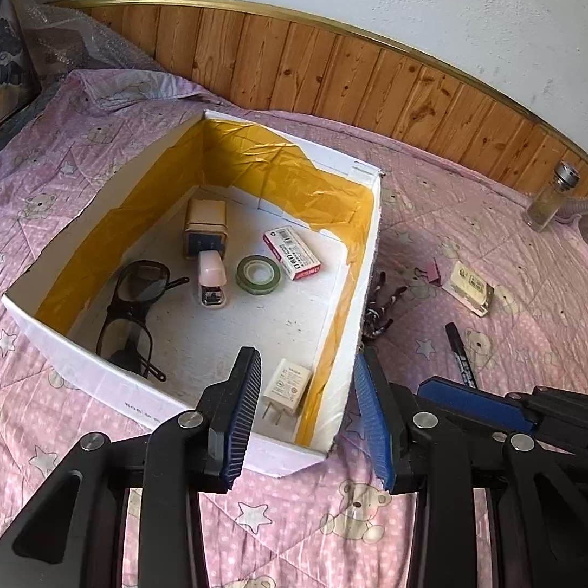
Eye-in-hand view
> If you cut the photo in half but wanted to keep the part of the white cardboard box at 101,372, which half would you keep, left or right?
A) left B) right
A) left
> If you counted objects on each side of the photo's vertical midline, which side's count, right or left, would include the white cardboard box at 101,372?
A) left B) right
A) left
